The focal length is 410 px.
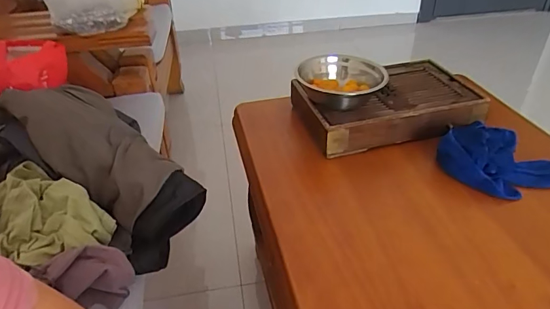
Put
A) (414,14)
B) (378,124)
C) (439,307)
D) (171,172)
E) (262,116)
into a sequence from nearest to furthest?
(439,307) < (171,172) < (378,124) < (262,116) < (414,14)

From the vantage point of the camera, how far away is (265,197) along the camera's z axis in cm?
68.5

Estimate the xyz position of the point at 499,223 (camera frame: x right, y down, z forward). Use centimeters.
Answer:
(31.8, 9.8, 58.7)

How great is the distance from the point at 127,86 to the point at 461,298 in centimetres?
87.9

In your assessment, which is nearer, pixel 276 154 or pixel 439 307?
pixel 439 307

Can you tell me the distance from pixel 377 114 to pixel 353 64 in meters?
0.135

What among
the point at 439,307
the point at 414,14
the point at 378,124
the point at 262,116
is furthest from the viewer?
the point at 414,14

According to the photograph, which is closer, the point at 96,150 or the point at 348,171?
the point at 96,150

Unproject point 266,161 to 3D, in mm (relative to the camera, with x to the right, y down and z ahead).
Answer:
(-15, 13, 760)

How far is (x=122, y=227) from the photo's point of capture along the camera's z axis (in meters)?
0.618

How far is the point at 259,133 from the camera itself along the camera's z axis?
83.2 cm

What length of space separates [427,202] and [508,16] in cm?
177.2

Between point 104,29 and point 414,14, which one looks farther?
point 414,14

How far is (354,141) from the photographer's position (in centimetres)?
73.0

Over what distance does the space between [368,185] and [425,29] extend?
5.723 feet

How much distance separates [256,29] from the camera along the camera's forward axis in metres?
2.490

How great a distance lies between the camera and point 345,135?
0.722m

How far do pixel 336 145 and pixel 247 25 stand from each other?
190.9 centimetres

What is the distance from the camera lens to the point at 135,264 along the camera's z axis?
56.6 centimetres

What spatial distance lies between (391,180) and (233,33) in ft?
6.452

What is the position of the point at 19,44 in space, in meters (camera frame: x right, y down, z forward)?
(-0.571, -0.246, 0.924)

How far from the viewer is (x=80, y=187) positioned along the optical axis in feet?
1.994

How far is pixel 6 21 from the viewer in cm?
107.2
